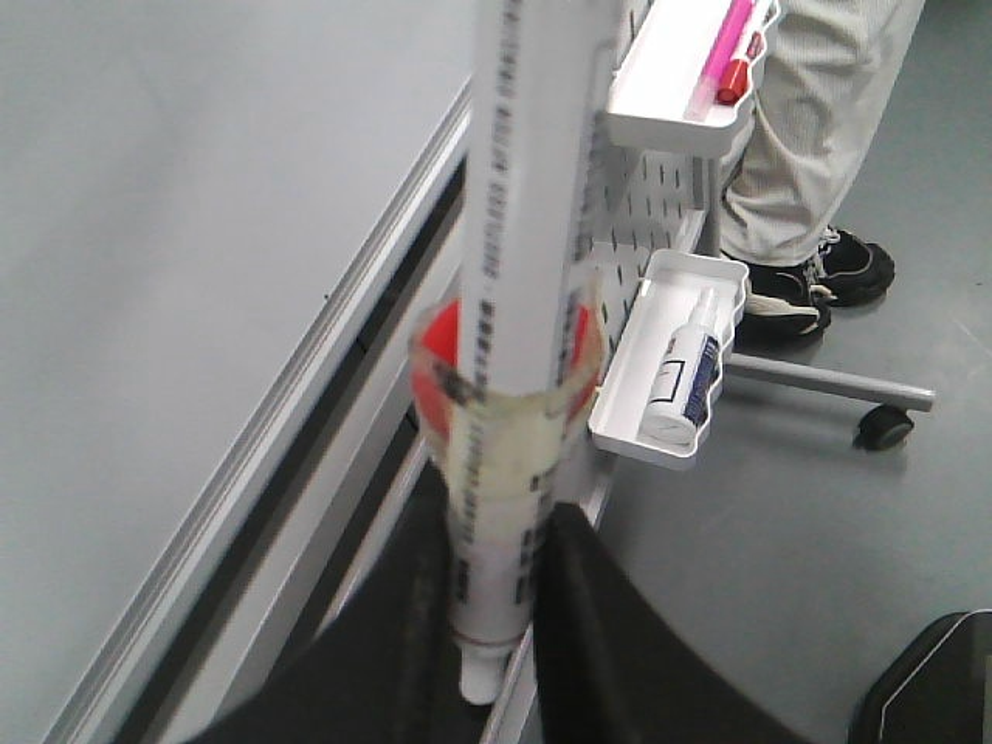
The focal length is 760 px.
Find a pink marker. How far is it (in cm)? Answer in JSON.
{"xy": [693, 112], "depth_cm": 49.9}
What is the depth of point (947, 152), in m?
1.347
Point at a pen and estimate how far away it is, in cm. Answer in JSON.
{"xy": [735, 81], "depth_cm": 50.4}
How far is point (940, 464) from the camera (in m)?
1.017
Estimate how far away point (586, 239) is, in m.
0.089
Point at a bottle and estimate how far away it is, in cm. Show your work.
Pixel: (676, 411)
Endpoints: (663, 359), (718, 375)
Apparent size = sqrt((718 - 663)**2 + (375 - 359)**2) = 57 px
Physical size ~ 4.4 cm
Depth = focal length * physical size / apparent size = 760 * 4.4 / 57 = 58.7 cm
